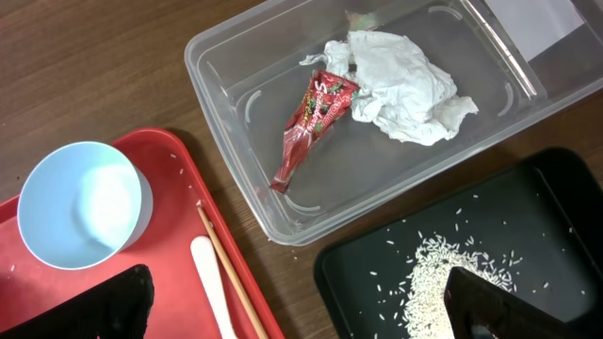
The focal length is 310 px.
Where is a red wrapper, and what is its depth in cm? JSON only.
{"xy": [332, 90], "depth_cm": 31.6}
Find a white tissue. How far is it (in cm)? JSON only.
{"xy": [409, 102], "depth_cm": 27.4}
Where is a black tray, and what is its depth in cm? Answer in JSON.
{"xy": [539, 201], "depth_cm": 31.1}
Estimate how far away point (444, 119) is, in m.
0.312
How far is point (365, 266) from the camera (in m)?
0.306
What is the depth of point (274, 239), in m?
0.217
